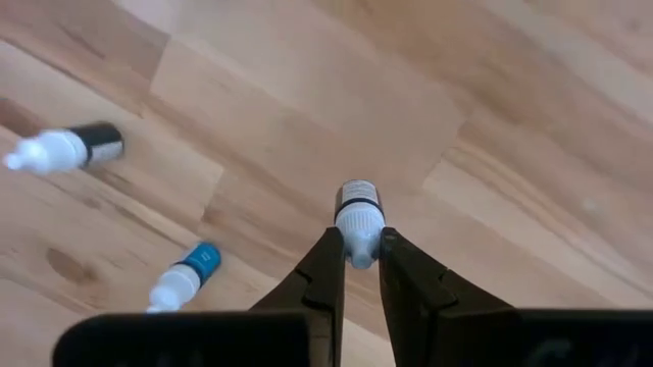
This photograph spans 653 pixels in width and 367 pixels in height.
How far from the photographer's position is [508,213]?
0.15m

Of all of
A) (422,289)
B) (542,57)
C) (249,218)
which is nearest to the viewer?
(422,289)

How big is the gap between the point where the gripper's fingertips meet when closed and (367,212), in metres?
0.01

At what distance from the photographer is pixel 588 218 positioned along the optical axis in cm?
14.8

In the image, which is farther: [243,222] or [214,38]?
[243,222]

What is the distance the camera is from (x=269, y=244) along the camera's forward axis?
173mm

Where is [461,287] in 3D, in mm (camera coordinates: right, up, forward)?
(26, -20, 66)

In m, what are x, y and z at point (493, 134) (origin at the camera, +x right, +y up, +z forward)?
(0.070, 0.023, 0.143)

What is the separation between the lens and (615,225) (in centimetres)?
14.8

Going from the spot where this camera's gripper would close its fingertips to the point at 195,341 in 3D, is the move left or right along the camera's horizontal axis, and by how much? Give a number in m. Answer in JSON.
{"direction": "left", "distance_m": 0.025}

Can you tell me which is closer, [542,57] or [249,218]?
[542,57]

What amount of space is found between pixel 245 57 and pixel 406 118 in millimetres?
77

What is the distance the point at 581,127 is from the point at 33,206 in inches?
11.16

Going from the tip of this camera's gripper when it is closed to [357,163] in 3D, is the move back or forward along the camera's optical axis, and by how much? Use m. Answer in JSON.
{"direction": "forward", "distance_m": 0.045}

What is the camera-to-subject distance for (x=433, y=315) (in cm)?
5.9

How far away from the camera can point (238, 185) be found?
166 mm

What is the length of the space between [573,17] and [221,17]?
0.471 feet

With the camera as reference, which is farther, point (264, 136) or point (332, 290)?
point (264, 136)

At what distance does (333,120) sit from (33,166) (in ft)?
0.40

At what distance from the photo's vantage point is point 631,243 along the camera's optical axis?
0.15m

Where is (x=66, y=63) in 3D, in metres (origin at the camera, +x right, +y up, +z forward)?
(-0.130, 0.060, 0.160)

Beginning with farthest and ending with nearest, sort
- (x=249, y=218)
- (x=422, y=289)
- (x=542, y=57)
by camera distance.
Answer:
(x=249, y=218)
(x=542, y=57)
(x=422, y=289)

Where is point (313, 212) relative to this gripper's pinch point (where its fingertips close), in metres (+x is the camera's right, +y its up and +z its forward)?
(-0.019, 0.005, 0.055)

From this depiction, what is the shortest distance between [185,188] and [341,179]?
0.268 ft

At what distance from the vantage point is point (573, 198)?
0.15 metres

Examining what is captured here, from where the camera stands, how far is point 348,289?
18.0 centimetres

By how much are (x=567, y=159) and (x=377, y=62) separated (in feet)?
0.30
